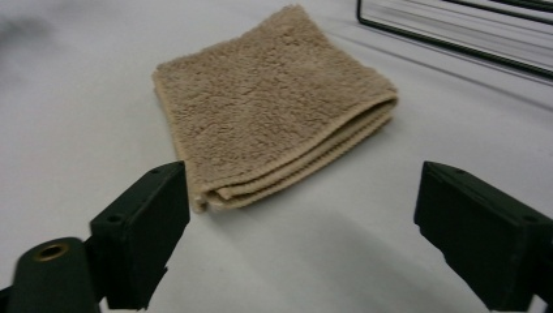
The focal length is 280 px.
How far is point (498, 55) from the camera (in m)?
0.194
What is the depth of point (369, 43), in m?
0.221
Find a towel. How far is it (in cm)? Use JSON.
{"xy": [273, 101], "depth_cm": 17.2}
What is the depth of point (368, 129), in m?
0.158
